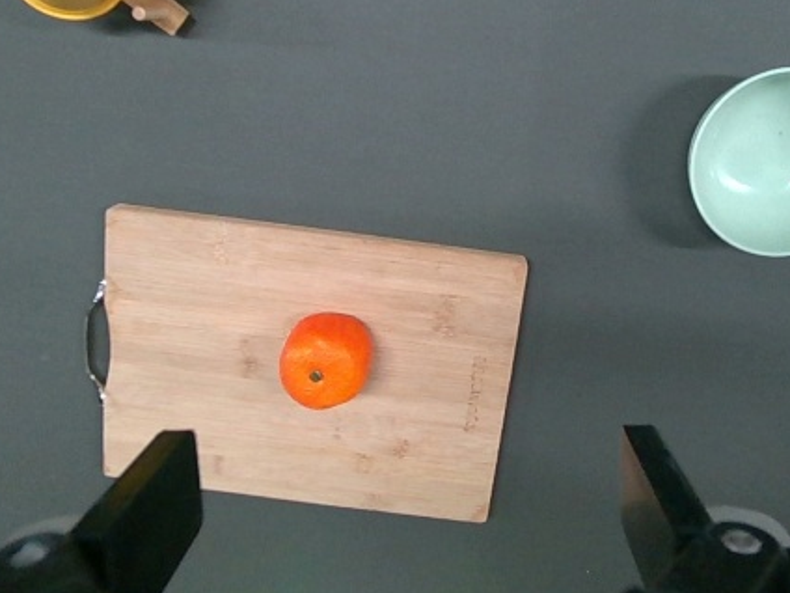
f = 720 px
If you moved each item into the custom-cut foam slot meant for the other, which would refuse to go in, the orange seen at (328, 358) or the wooden cutting board seen at (192, 304)?
the wooden cutting board
On a crowded shelf, which would be easier to squeeze into a gap, the orange seen at (328, 358) or the wooden cutting board seen at (192, 304)?
the orange
